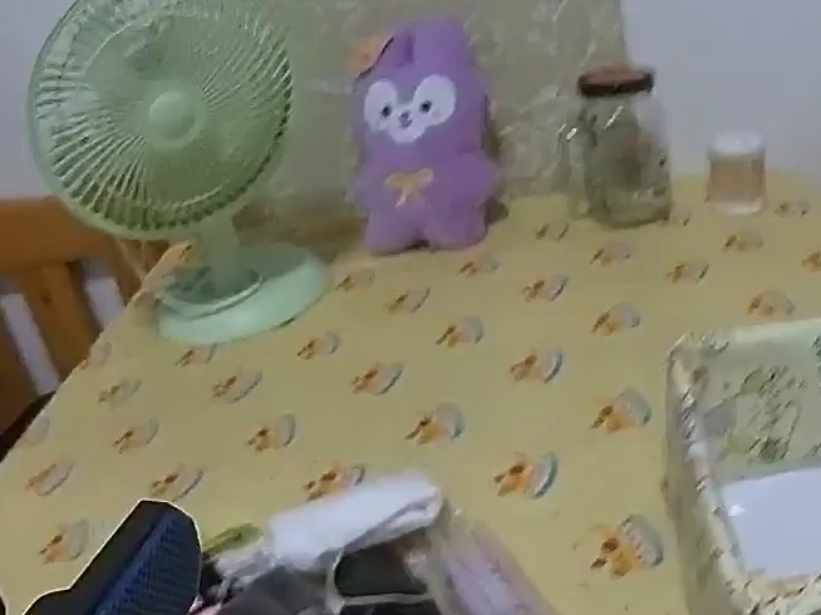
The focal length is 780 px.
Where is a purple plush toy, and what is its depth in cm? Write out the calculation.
Location: (422, 102)
Opposite edges: (416, 22), (431, 243)
Size in pixels = √((431 − 416)² + (243 − 22)²) = 222 px
Actual size ≈ 22.7 cm
Distance from the camera = focal length × actual size / size in pixels = 780 × 22.7 / 222 = 79.8 cm
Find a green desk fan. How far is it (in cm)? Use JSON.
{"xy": [163, 79], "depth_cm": 52.6}
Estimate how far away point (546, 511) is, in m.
0.463
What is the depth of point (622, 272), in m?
0.736
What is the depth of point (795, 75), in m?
0.776
